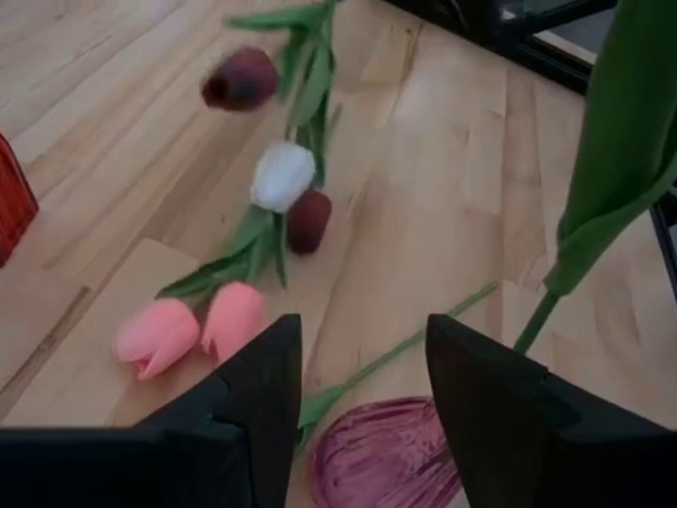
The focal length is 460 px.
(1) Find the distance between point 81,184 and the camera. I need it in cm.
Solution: From the viewpoint of this photo, point 81,184 is 31.9 cm away.
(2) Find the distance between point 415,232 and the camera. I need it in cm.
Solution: From the viewpoint of this photo, point 415,232 is 40.1 cm away.
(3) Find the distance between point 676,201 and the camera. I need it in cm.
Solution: From the viewpoint of this photo, point 676,201 is 77.1 cm away.
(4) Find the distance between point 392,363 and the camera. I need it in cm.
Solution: From the viewpoint of this photo, point 392,363 is 31.7 cm away.
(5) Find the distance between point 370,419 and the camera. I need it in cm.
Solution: From the viewpoint of this photo, point 370,419 is 28.0 cm away.
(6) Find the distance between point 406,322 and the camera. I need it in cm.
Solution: From the viewpoint of this photo, point 406,322 is 34.2 cm away.
